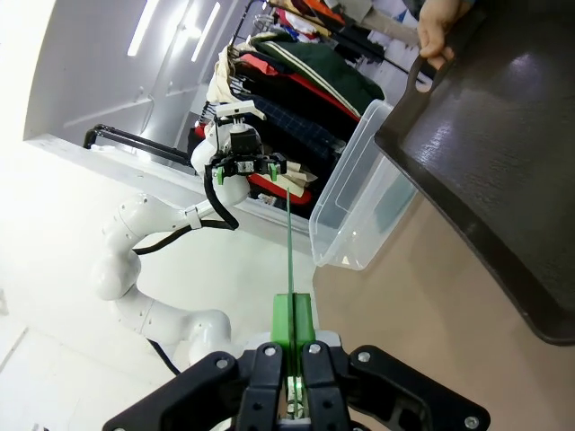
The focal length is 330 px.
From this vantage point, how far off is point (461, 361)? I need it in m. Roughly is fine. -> 0.32 m.
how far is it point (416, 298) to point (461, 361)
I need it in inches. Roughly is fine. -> They're about 6 in apart.
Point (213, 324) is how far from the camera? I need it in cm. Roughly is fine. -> About 85 cm from the camera.
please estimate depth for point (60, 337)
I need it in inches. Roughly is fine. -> Roughly 91 in from the viewpoint.
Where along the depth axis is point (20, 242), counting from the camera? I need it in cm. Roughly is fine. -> 186 cm, roughly.
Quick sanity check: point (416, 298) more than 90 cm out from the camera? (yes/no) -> No.
